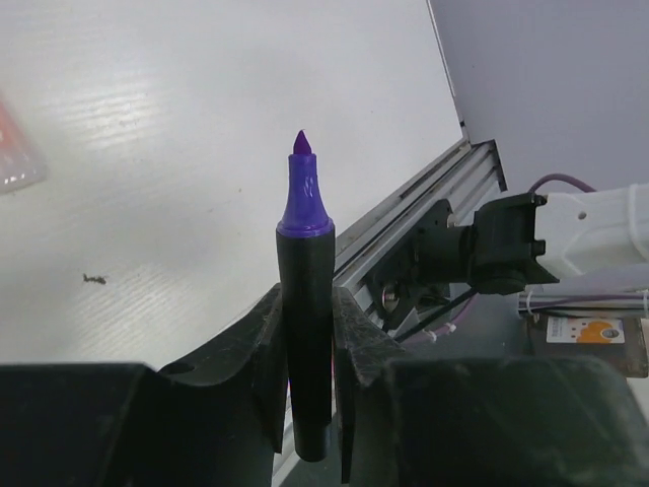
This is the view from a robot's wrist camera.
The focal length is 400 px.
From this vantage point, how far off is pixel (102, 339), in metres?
Looks like 0.217 metres.
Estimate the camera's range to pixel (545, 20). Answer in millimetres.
Around 525 millimetres.
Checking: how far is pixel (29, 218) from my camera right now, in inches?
I'd say 7.7 inches.
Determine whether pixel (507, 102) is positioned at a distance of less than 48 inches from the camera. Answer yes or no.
Yes.
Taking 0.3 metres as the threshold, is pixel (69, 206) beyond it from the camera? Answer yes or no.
No.
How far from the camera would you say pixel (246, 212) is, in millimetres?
Somewhere near 293 millimetres.
